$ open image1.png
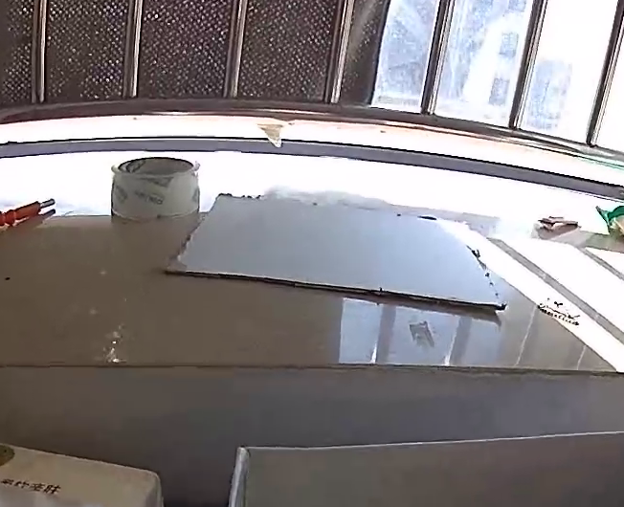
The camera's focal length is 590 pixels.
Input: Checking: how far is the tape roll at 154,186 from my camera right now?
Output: 585 mm.
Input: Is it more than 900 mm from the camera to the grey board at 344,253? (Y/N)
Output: N.
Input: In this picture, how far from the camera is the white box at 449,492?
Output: 319 mm.
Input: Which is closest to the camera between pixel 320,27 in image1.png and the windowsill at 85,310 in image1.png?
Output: The windowsill at 85,310 in image1.png.
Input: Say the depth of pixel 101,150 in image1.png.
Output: 844 mm.
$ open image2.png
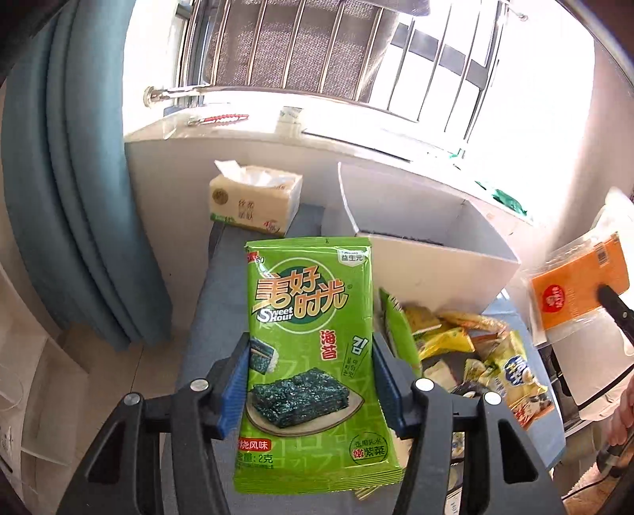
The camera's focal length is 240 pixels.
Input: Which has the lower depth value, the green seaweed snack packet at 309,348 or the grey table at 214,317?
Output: The green seaweed snack packet.
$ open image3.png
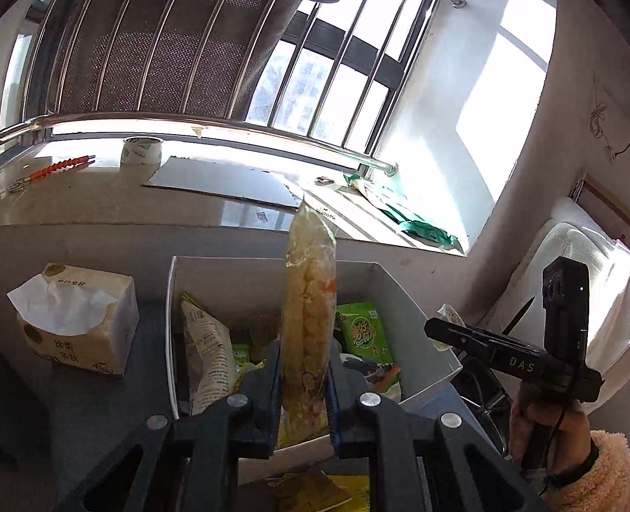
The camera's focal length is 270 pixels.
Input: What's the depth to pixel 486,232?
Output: 658 mm.
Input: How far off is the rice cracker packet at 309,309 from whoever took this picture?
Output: 86 mm.
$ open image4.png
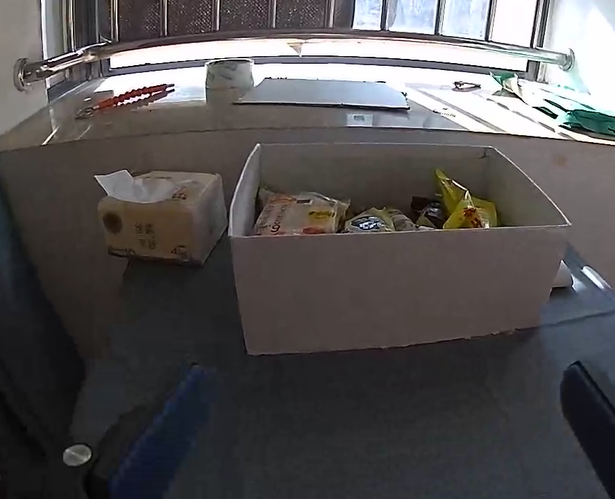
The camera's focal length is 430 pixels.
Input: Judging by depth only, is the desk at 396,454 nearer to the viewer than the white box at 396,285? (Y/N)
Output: Y.
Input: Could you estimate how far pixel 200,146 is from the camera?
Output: 543 mm.
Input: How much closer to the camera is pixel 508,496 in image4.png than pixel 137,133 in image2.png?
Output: 158 mm.
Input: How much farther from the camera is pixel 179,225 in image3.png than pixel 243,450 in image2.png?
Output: 225 mm.
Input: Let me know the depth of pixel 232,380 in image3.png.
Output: 213 mm.
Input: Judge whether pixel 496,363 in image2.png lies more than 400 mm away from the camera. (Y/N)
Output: N.
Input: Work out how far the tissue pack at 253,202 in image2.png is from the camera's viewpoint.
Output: 343 mm.
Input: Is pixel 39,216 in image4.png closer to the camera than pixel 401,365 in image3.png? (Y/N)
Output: N.
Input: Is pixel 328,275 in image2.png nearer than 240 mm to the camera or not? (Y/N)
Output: Y.
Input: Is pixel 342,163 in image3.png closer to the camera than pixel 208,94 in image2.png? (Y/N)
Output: N.
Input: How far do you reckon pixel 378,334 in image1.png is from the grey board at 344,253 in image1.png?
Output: 138 mm.
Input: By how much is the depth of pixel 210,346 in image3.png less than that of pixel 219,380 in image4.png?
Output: 112 mm.
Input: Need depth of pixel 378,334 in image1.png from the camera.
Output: 415 mm.
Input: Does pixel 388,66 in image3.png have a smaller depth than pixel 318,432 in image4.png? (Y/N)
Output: N.
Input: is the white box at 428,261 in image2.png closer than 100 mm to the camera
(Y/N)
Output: N.
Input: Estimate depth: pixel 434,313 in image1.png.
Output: 456 mm.
